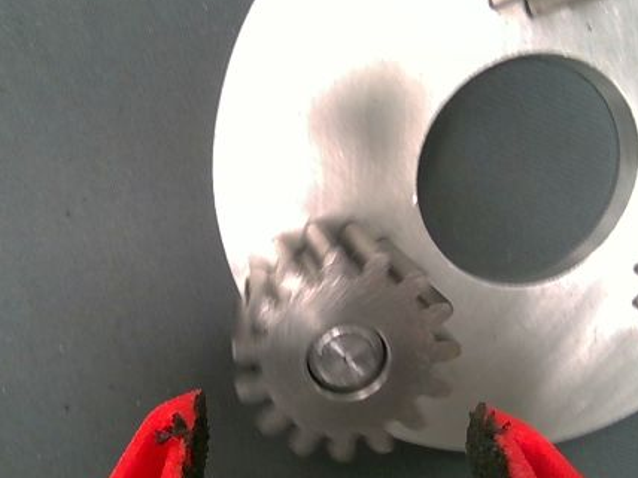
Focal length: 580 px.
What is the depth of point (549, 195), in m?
0.14
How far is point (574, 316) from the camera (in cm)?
14.3
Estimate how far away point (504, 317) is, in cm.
14.2
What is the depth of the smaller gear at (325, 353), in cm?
10.7
